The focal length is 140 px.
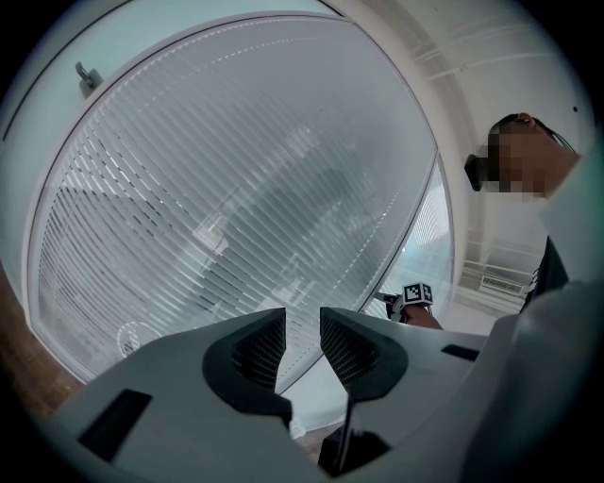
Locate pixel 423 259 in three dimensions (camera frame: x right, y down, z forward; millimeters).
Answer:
(712, 116, 679)

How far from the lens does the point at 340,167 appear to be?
1.154ft

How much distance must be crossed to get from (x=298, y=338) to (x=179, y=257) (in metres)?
0.40

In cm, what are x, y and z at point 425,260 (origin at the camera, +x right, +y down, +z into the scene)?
(74.7, 12.6, 69.6)

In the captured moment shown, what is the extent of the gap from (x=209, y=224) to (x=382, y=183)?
523 mm

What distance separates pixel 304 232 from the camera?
0.34 meters

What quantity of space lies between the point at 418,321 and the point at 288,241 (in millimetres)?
433

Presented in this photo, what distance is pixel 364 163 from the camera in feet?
1.27

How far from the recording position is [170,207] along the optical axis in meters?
0.20

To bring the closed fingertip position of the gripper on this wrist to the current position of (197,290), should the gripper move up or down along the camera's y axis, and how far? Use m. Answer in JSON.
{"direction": "down", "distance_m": 0.053}

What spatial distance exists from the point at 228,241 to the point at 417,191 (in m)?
0.79

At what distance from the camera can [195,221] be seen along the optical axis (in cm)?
23.4

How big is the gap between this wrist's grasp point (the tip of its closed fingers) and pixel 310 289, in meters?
0.28

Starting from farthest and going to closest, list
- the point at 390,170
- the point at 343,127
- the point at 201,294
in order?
the point at 390,170
the point at 343,127
the point at 201,294

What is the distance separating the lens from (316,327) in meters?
0.42

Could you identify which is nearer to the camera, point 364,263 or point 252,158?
point 252,158

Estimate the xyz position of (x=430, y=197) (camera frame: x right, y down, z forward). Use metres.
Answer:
(0.739, -0.243, 0.629)

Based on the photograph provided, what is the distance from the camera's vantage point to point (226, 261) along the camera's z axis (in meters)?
0.27

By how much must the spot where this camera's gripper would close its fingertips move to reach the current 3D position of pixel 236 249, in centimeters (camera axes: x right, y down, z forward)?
(-14.3, -3.4, 17.1)

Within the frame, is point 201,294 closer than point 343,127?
Yes

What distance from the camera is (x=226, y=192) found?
0.822ft

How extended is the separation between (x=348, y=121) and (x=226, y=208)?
418 mm

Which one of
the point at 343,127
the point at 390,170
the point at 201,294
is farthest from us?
the point at 390,170

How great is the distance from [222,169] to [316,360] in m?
0.66

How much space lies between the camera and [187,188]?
8.51 inches

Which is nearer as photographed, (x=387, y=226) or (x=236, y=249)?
(x=236, y=249)

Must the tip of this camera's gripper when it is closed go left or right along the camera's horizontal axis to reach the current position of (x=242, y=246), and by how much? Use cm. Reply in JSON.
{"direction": "left", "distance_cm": 13.2}
